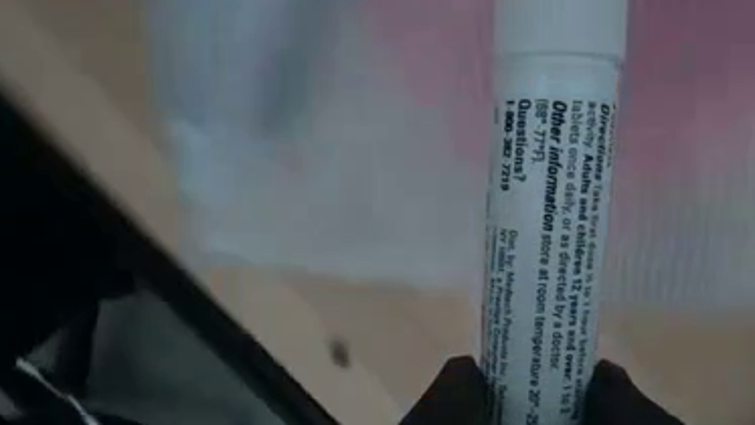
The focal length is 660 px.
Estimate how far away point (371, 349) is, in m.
0.257
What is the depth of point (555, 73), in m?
0.088
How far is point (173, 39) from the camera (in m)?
0.221
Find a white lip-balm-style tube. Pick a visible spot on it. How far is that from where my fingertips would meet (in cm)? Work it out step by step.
Where the fingertips would meet: pixel (535, 391), depth ≈ 10.9 cm
White lip-balm-style tube: pixel (553, 177), depth ≈ 9.0 cm
Forward = object depth - fingertip depth = 9.0 - 10.9 = -1.9 cm
Right of the fingertips ≈ 0.1 cm
Down from the fingertips ≈ -3.3 cm
Distance = √(forward² + right² + down²) = √((-1.9)² + 0.1² + (-3.3)²) = 3.8 cm
